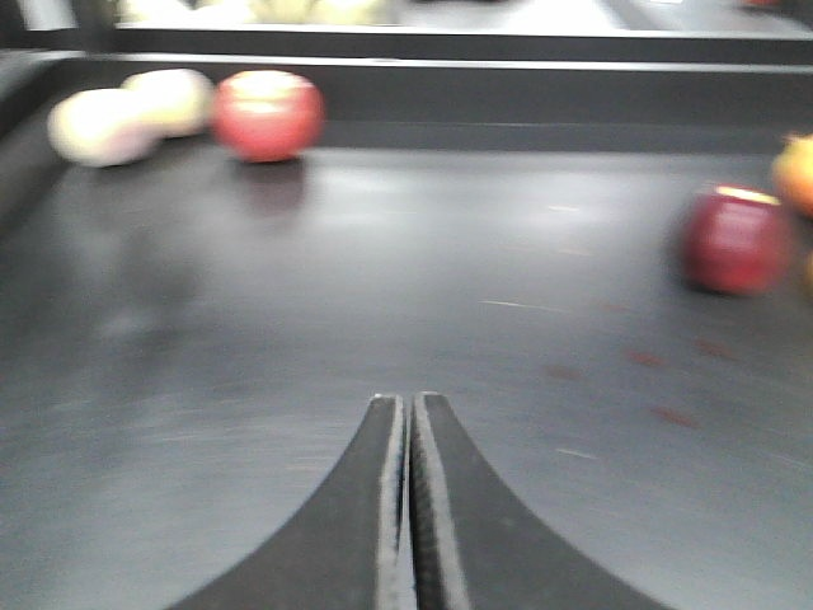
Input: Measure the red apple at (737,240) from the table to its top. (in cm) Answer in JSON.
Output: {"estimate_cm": 8.5}
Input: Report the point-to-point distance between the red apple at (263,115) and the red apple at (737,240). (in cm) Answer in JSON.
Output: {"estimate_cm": 46.2}
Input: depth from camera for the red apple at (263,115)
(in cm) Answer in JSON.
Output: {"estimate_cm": 66.2}
